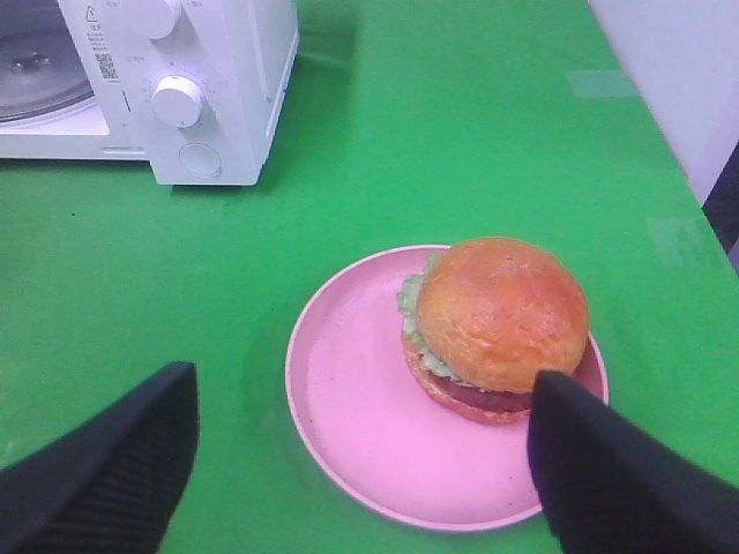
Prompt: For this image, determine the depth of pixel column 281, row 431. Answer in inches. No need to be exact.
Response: 15 inches

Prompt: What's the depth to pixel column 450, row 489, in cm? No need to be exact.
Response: 34 centimetres

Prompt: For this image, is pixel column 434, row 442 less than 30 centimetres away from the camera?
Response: no

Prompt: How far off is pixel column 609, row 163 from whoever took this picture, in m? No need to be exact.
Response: 0.55 metres

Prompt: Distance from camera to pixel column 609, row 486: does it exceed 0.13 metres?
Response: no

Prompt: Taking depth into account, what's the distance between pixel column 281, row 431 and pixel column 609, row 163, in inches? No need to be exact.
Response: 15 inches

